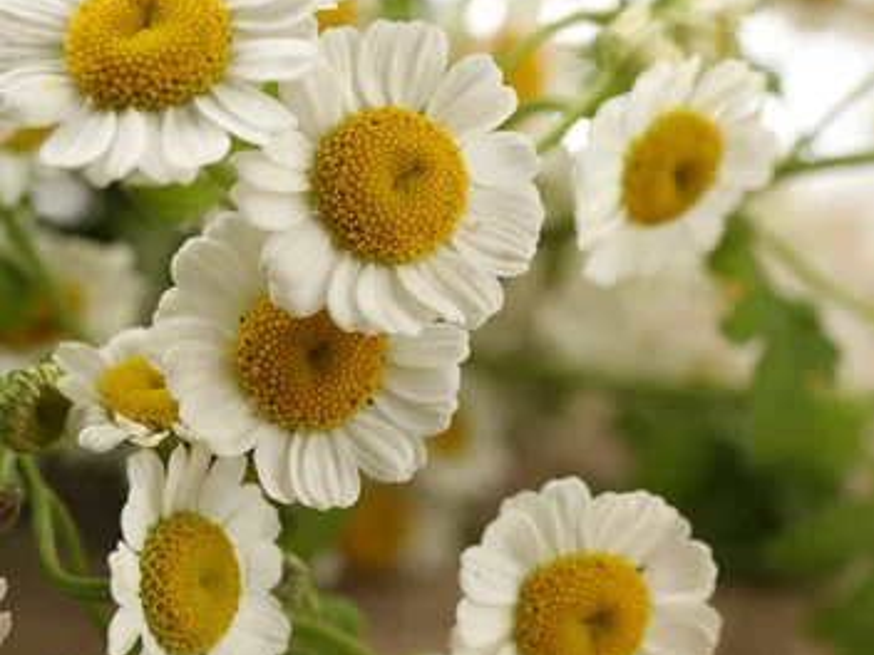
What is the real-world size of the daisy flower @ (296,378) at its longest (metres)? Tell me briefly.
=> The true length of the daisy flower @ (296,378), not its pixel size, is 0.018 m.
